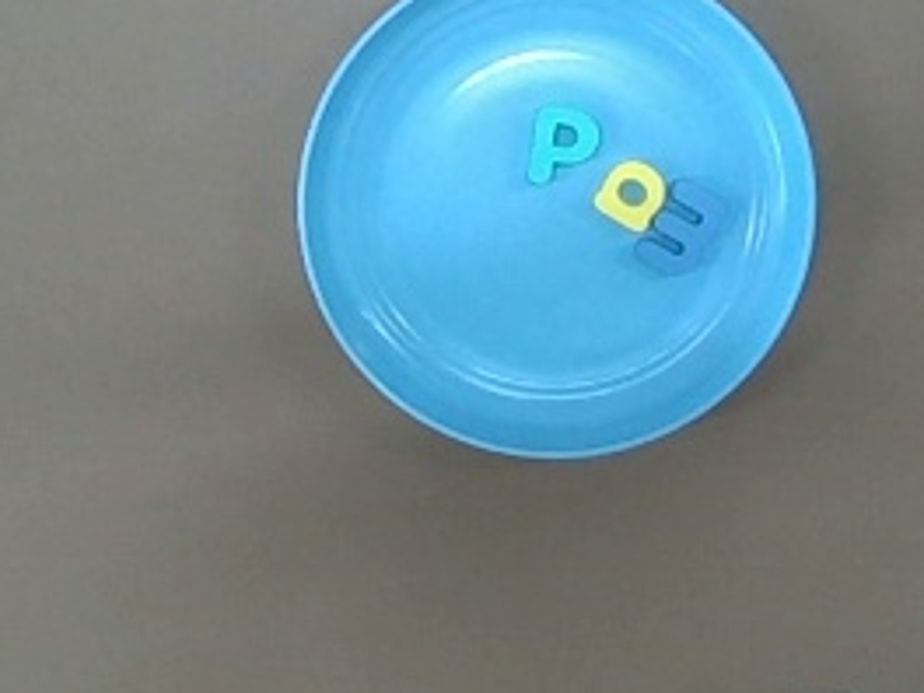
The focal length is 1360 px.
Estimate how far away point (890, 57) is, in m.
0.53
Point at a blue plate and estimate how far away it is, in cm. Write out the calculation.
Pixel: (554, 162)
Opposite edges: (299, 204), (813, 204)
Span in the image = 813 - 299 = 514 px
Physical span ~ 19.7 cm
Depth = focal length * physical span / span in the image = 1360 * 19.7 / 514 = 52.1 cm
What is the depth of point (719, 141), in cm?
52.8
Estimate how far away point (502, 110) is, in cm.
53.2
